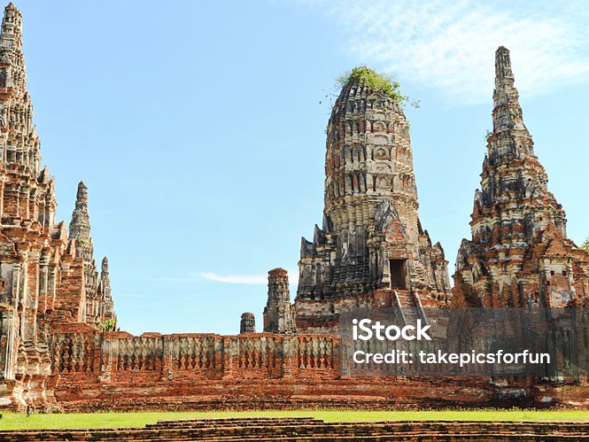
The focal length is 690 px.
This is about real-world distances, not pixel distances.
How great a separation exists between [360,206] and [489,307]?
45.6ft

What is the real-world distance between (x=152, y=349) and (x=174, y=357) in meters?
0.73

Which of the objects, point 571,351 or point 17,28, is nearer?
point 571,351

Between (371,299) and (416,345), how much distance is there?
11.6 m

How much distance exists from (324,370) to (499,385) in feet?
22.7

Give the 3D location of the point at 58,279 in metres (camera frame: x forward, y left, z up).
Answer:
(27.16, 9.45, -2.34)

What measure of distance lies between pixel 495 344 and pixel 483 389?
2.21 m

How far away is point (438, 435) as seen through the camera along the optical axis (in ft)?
44.3

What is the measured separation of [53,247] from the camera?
26864 millimetres

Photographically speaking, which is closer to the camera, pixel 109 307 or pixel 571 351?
pixel 571 351

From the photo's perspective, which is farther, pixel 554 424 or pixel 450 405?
pixel 450 405

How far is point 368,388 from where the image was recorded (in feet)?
75.0

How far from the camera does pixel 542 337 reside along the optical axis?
25.3 meters

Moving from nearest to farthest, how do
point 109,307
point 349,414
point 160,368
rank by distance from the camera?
1. point 349,414
2. point 160,368
3. point 109,307

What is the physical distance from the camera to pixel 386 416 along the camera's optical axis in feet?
55.5

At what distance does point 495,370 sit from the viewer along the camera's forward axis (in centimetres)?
2588

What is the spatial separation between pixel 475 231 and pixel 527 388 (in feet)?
25.9

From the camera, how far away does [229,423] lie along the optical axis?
13.8 metres

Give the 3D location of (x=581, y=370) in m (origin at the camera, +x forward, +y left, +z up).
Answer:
(23.57, -9.54, -5.00)

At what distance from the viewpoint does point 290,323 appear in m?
36.3

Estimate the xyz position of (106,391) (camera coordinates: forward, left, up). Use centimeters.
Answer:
(2092, 580, -529)

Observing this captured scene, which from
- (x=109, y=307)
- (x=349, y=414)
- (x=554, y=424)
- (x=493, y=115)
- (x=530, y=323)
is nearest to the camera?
(x=554, y=424)

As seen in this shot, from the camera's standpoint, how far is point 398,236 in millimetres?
37641
